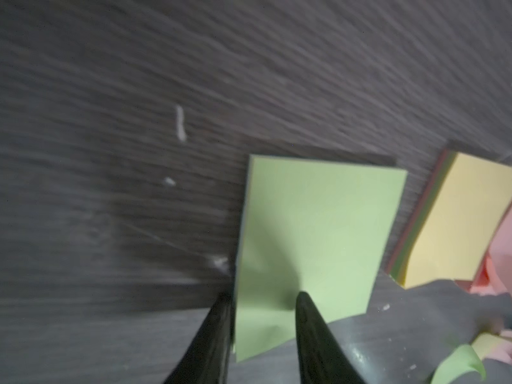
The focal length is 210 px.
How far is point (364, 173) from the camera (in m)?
0.09
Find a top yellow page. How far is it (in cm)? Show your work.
Pixel: (476, 194)
Endpoints: (436, 279), (492, 161)
Span in pixels = sqrt((492 - 436)^2 + (279 - 161)^2) = 131 px
Real span ≈ 7.3 cm
Distance from the camera = focal length * real span / span in pixels = 210 * 7.3 / 131 = 11.7 cm
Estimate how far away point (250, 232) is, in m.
0.08
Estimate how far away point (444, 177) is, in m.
0.11
